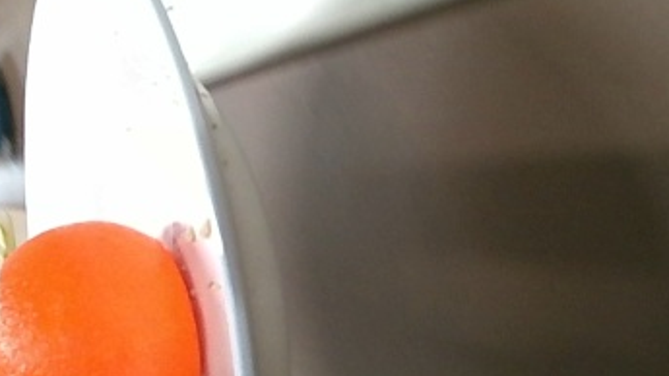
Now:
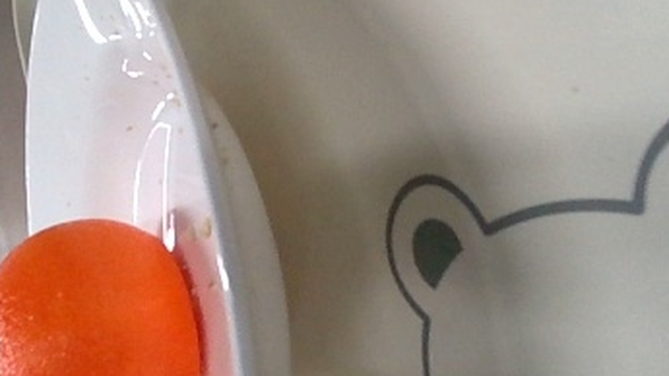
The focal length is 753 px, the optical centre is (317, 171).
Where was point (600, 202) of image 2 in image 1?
out of view
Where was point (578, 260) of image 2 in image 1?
out of view
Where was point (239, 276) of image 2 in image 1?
moved
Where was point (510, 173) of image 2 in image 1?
out of view
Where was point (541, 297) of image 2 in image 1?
out of view
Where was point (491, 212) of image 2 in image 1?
out of view
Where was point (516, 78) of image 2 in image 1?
out of view
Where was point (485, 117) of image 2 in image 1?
out of view
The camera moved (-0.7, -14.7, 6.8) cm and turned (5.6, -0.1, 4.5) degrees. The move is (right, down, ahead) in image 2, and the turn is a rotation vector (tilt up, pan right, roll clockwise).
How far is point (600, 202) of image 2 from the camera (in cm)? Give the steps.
Same point in image 1: out of view, so can't triangulate
Estimated depth ≈ 13.3 cm
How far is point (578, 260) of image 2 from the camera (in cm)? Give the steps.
Same point in image 1: out of view, so can't triangulate
Estimated depth ≈ 13.9 cm
